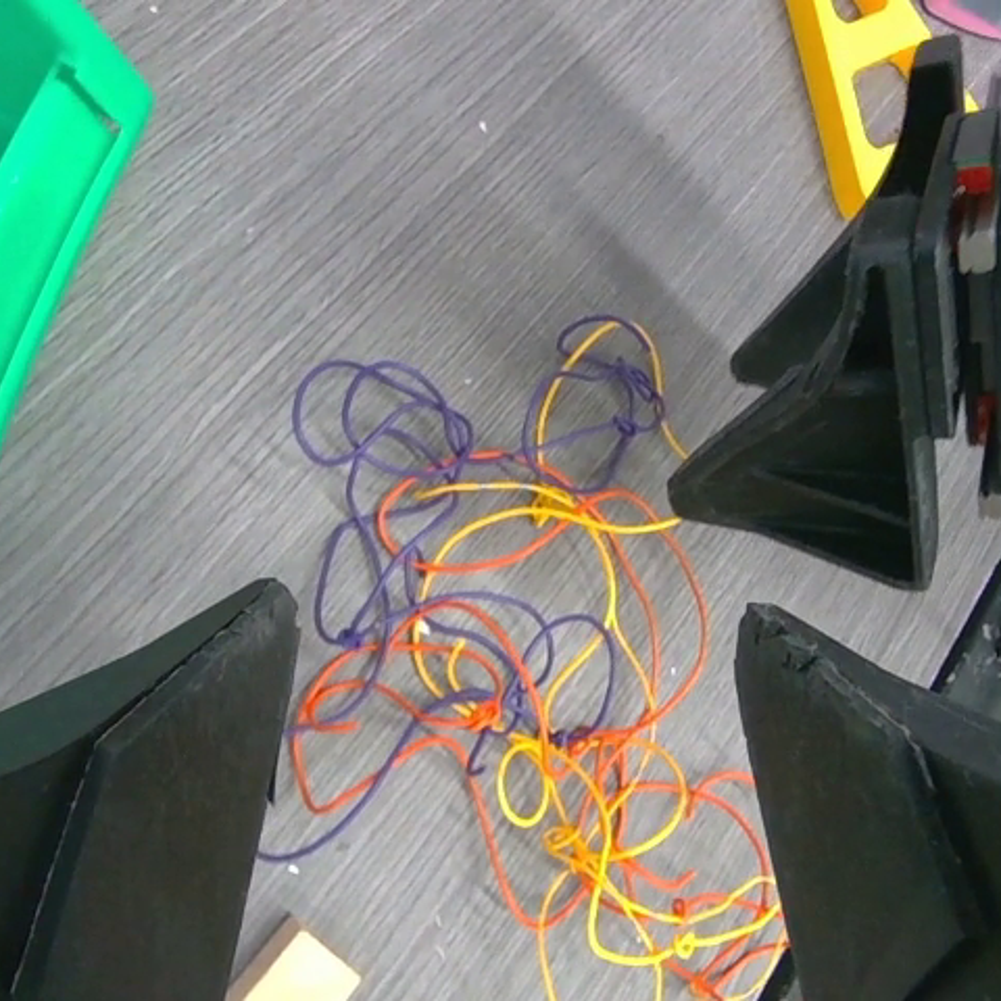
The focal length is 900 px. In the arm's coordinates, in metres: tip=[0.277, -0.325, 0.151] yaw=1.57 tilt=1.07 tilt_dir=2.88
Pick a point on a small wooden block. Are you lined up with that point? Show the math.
Small wooden block: pixel (295, 949)
Spot straight below the gripper: (324, 623)
Offset right in the picture ≈ -0.008 m
Offset up in the picture ≈ -0.090 m
Picture right, in the arm's axes = (cos(yaw), sin(yaw)) = (cos(1.57), sin(1.57)) = (0.001, 1.000)
Picture up, in the arm's axes = (-sin(yaw), cos(yaw)) = (-1.000, 0.001)
Move = offset right * picture right + offset up * picture up = -0.008 * (0.001, 1.000) + (-0.090) * (-1.000, 0.001) = (0.090, -0.008) m
Target = tip + move = (0.277, -0.325) + (0.090, -0.008) = (0.367, -0.333) m
Length of the move = sqrt(0.090^2 + (-0.008)^2) = 0.090 m
Lined up (within 0.02 m)? 0.090 >= 0.02, so no
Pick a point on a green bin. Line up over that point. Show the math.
Green bin: pixel (19, 213)
Spot straight below the gripper: (324, 623)
Offset right in the picture ≈ -0.084 m
Offset up in the picture ≈ 0.095 m
Picture right, in the arm's axes = (cos(yaw), sin(yaw)) = (cos(1.57), sin(1.57)) = (0.001, 1.000)
Picture up, in the arm's axes = (-sin(yaw), cos(yaw)) = (-1.000, 0.001)
Move = offset right * picture right + offset up * picture up = -0.084 * (0.001, 1.000) + 0.095 * (-1.000, 0.001) = (-0.095, -0.084) m
Target = tip + move = (0.277, -0.325) + (-0.095, -0.084) = (0.182, -0.409) m
Length of the move = sqrt((-0.095)^2 + (-0.084)^2) = 0.127 m
Lined up before moving (within 0.02 m)? 0.127 >= 0.02, so no
